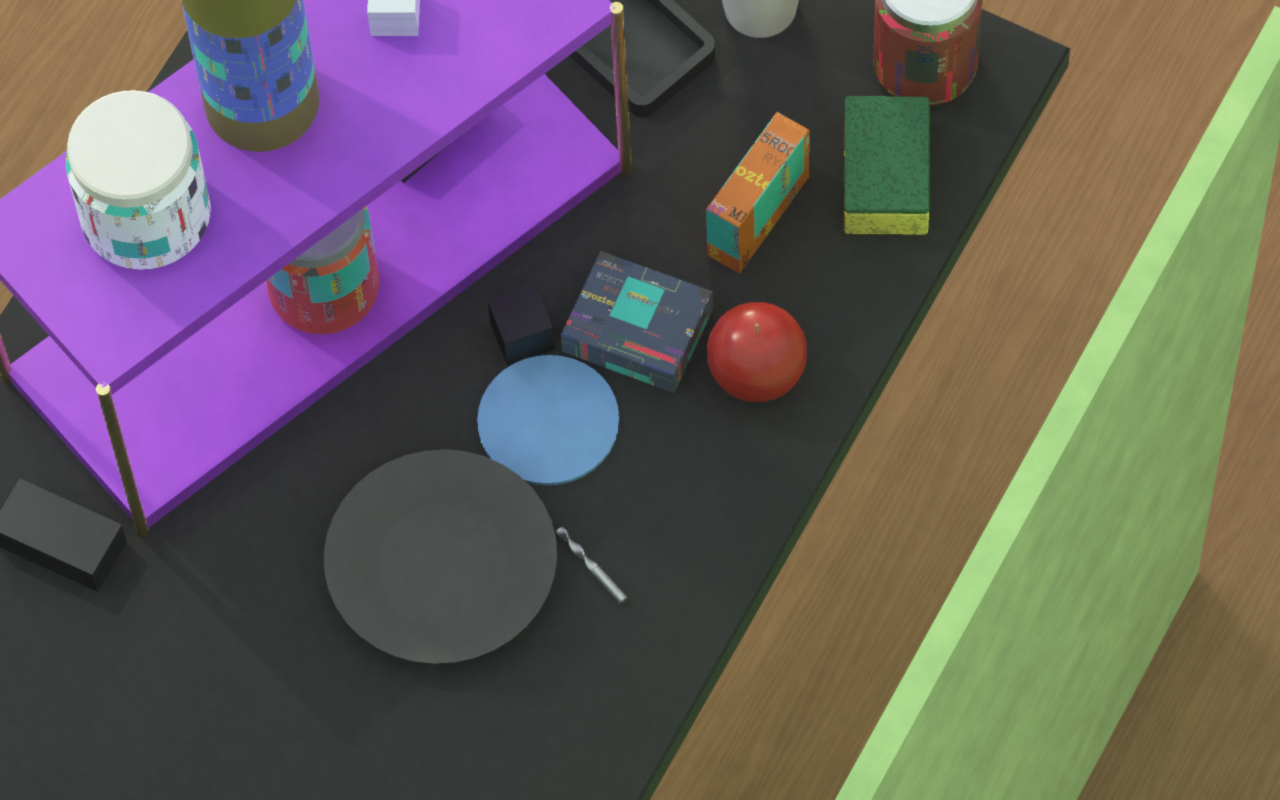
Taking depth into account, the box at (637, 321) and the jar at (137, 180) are 0.43 metres apart.
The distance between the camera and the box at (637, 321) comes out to 3.47 metres.
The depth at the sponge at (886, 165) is 3.51 metres.
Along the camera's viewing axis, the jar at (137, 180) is 3.20 metres out.
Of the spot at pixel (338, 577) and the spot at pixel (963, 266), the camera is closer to the spot at pixel (338, 577).
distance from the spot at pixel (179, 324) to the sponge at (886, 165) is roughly 0.54 metres
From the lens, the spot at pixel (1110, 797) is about 4.18 metres away.
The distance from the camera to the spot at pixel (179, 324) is 3.26 metres.
